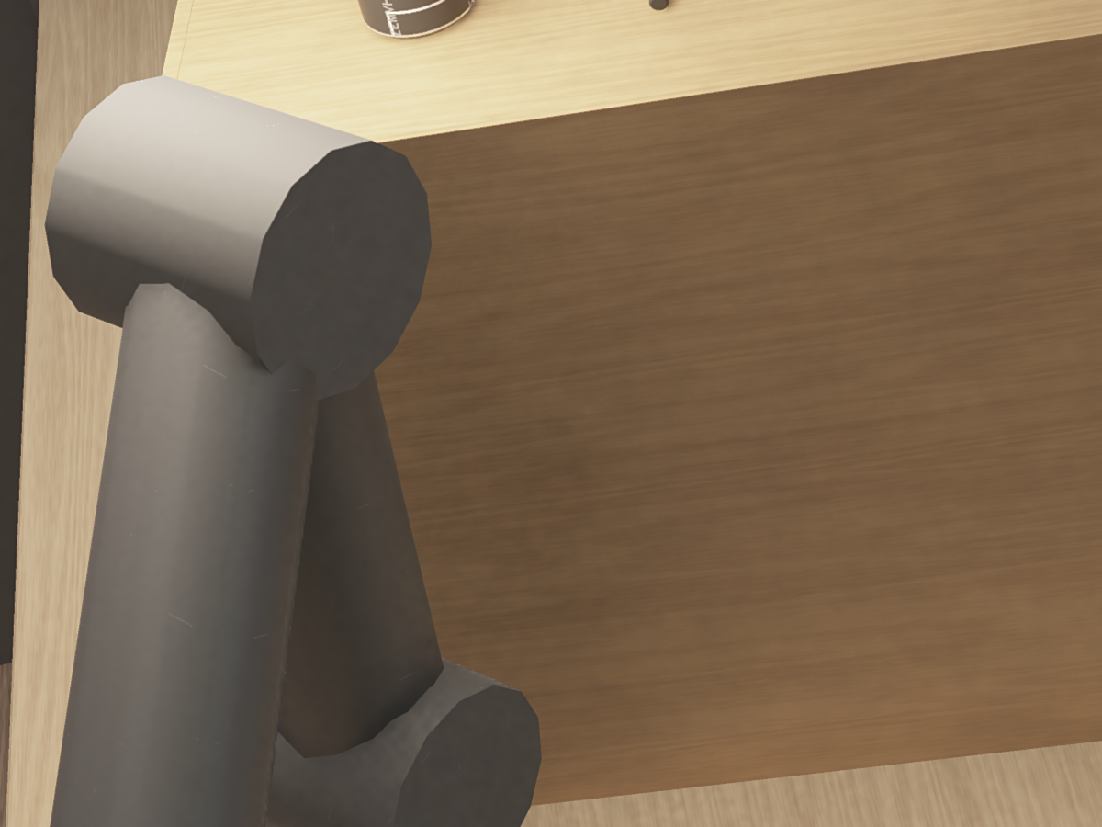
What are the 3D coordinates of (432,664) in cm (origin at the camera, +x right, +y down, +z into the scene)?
(-5.2, 11.1, 135.5)

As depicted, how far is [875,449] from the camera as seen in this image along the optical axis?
1.427 metres

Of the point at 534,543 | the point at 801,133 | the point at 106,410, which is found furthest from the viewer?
the point at 106,410

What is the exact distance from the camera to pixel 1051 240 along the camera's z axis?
1.341m

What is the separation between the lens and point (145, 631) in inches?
45.07

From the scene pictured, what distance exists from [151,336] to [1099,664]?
1.849 ft

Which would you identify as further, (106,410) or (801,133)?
(106,410)

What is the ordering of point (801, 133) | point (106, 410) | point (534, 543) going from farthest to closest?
1. point (106, 410)
2. point (534, 543)
3. point (801, 133)

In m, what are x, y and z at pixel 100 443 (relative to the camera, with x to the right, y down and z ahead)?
(-0.278, 0.018, 1.896)

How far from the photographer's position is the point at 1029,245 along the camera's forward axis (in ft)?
4.408

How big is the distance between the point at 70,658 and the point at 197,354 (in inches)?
24.59

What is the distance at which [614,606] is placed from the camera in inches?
59.14

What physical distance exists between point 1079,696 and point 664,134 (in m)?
0.406

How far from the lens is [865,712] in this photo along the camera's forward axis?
1.548 m

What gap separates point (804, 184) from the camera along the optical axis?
4.346 ft

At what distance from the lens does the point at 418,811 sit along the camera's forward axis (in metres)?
1.343

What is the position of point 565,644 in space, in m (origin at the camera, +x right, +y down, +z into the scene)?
(0.007, 0.114, 1.521)

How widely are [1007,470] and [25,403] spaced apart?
74.6 cm

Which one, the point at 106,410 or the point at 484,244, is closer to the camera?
the point at 484,244

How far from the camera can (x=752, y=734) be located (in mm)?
1561

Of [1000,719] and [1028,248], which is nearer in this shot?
[1028,248]

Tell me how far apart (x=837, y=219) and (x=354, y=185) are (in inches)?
9.86

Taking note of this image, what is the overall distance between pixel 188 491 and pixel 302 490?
5.2 cm
